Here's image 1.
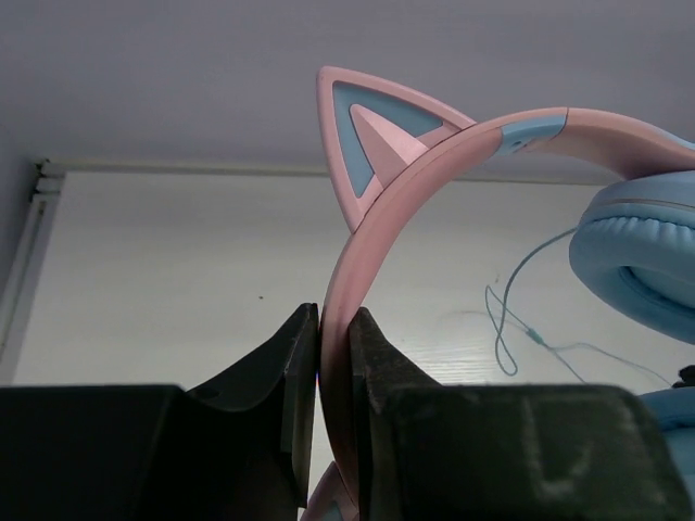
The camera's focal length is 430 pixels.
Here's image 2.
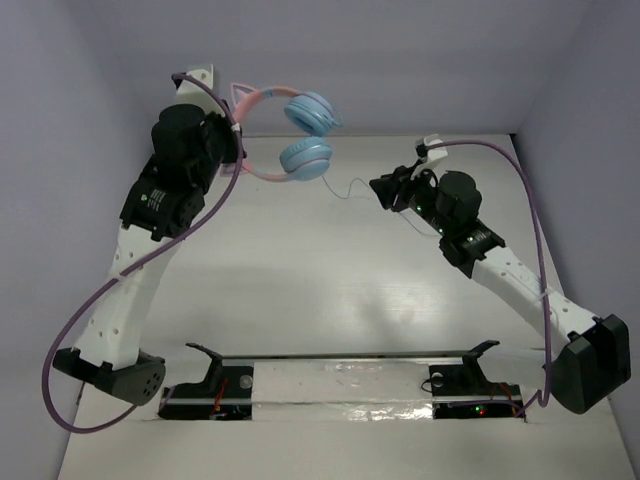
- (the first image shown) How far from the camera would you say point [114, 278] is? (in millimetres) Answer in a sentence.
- From where the picture was taken, point [114, 278] is about 565 mm away.
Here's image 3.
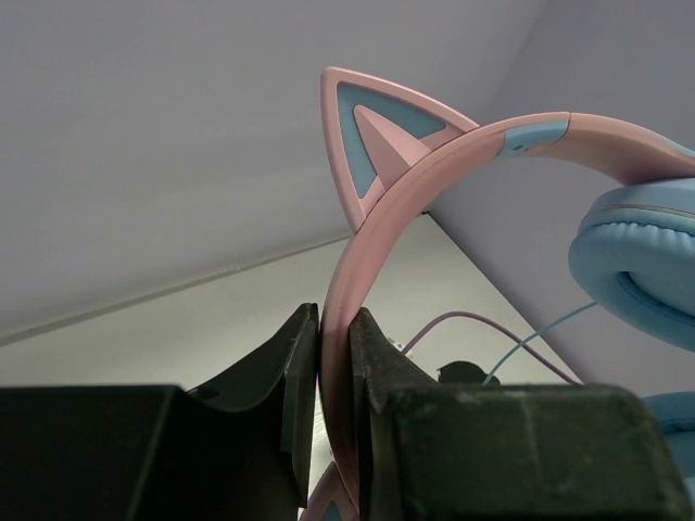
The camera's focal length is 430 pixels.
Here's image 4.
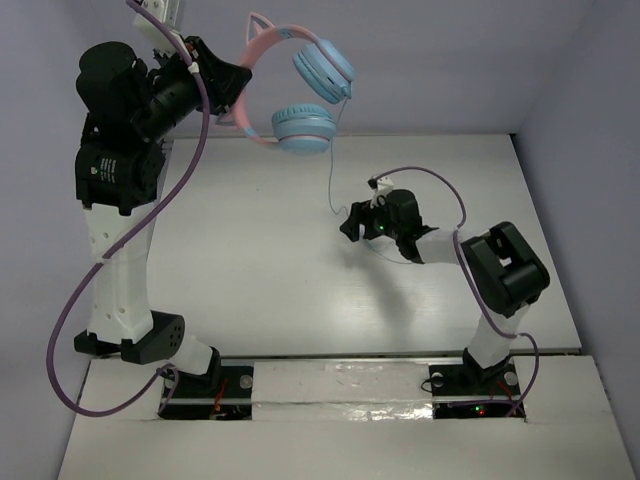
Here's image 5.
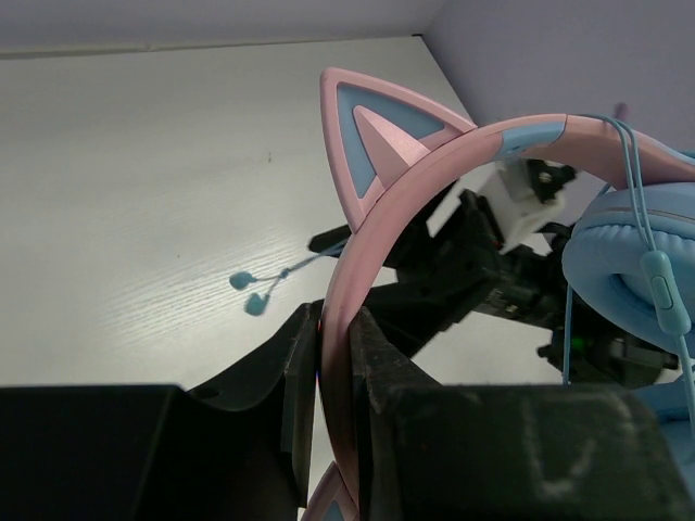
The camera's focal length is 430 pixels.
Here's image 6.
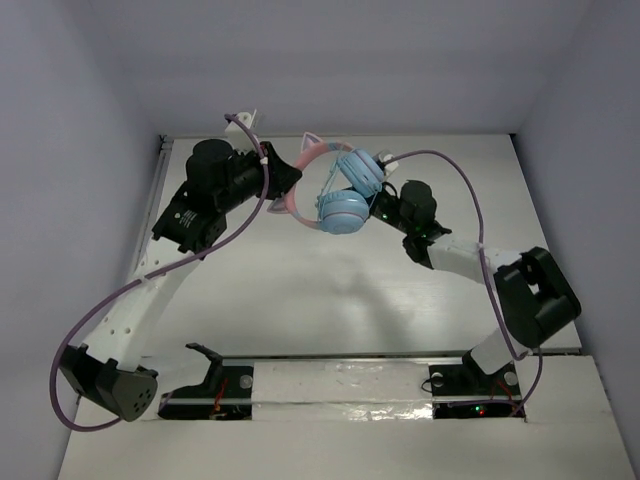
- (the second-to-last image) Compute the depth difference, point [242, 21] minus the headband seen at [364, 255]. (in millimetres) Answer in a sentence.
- Relative to the headband seen at [364, 255], point [242, 21] is further back by 482 mm.
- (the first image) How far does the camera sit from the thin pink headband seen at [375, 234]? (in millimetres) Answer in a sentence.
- The distance from the camera to the thin pink headband seen at [375, 234] comes out to 130 mm.
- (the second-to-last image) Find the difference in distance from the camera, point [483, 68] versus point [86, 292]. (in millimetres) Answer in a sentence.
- From the camera, point [483, 68] is more distant than point [86, 292] by 373 mm.
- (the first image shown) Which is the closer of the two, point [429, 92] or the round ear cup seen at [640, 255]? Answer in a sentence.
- When point [429, 92] and the round ear cup seen at [640, 255] are compared by distance to the camera, the closer is the round ear cup seen at [640, 255].
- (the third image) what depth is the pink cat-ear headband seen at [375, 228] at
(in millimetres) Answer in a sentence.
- The photo places the pink cat-ear headband seen at [375, 228] at a depth of 131 mm.
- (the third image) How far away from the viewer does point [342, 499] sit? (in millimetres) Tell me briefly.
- The photo places point [342, 499] at a depth of 136 mm.
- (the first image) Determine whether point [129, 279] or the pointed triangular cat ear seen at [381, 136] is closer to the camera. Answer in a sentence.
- Between point [129, 279] and the pointed triangular cat ear seen at [381, 136], the one closer to the camera is the pointed triangular cat ear seen at [381, 136].
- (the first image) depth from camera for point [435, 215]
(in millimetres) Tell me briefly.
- The z-distance from the camera to point [435, 215] is 704 mm.
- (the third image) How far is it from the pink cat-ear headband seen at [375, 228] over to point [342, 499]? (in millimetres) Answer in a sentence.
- The vector from the pink cat-ear headband seen at [375, 228] to point [342, 499] has a length of 88 mm.
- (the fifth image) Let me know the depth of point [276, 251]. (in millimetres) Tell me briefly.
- Measured from the camera, point [276, 251] is 535 mm away.
